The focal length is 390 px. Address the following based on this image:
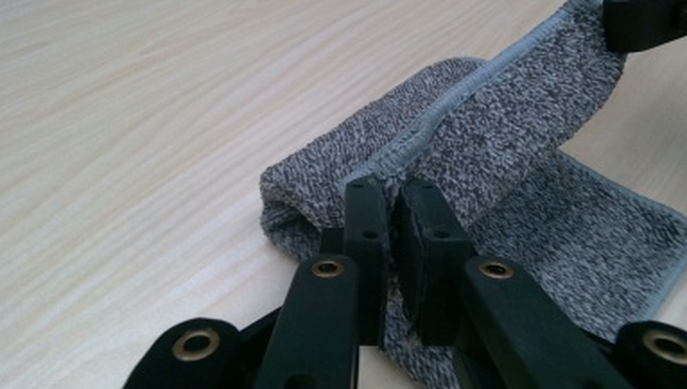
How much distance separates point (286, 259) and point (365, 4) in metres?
0.224

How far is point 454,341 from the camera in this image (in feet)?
0.252

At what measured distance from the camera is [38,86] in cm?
24.5

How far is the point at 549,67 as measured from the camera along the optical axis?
129 millimetres

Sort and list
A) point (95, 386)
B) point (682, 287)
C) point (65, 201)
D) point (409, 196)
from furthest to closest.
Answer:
1. point (65, 201)
2. point (682, 287)
3. point (95, 386)
4. point (409, 196)

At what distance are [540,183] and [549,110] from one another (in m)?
0.086

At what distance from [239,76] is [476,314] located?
0.229 metres

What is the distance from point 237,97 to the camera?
24.1 centimetres

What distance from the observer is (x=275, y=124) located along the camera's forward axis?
0.746 ft

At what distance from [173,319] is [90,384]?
0.034 meters

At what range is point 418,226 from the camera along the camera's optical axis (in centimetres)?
8.1

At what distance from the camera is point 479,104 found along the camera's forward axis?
115mm

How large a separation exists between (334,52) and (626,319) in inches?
8.79

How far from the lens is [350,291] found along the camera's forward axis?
6.4cm

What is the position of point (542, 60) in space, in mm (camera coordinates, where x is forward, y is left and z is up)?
(130, -68, 46)

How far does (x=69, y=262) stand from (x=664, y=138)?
32.2 centimetres

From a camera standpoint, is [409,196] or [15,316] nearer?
[409,196]

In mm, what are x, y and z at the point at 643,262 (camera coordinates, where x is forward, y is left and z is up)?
(173, -137, -31)

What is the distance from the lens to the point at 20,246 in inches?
7.14

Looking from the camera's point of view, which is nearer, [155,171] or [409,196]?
[409,196]

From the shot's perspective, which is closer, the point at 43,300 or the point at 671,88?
the point at 43,300

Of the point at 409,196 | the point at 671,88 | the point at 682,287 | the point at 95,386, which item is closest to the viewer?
the point at 409,196

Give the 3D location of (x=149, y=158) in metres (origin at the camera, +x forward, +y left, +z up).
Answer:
(0.212, 0.104, 0.019)
